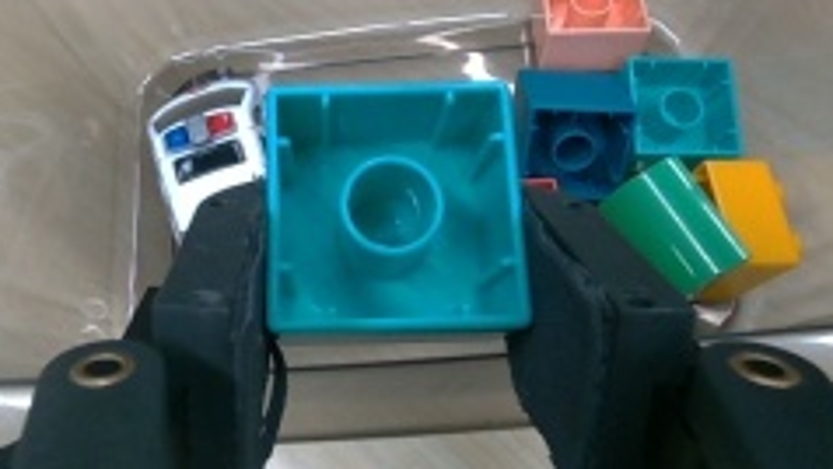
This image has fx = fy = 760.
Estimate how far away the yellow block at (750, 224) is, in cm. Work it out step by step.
Real size ≈ 3.6 cm
Edges: (750, 159), (750, 288)
Size in the image = 288 - 159 = 129 px
Distance from the camera = focal length · real size / size in the image = 760 · 3.6 / 129 = 21.2 cm
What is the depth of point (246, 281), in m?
0.081
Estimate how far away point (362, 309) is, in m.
0.095
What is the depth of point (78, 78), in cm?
28.2
